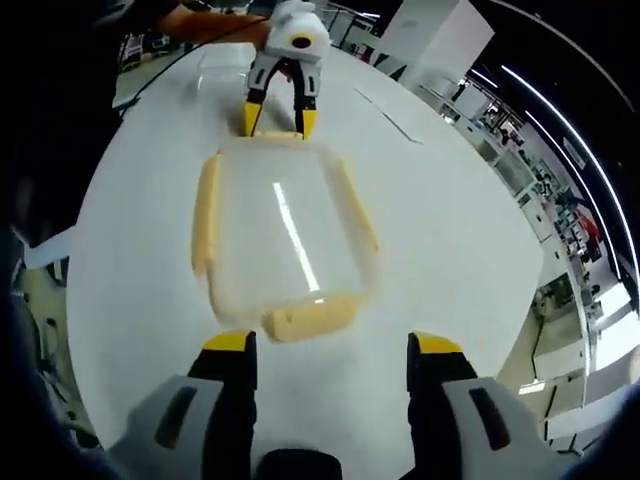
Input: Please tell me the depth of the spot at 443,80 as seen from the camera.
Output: about 1.788 m
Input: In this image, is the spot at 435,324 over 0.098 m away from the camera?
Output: yes
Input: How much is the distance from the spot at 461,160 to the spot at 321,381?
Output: about 0.648 m
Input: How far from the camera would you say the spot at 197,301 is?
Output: about 0.123 m
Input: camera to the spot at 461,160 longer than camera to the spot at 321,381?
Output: yes
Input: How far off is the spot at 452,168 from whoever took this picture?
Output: about 0.422 m
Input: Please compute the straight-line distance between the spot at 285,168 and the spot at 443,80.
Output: about 2.953 m
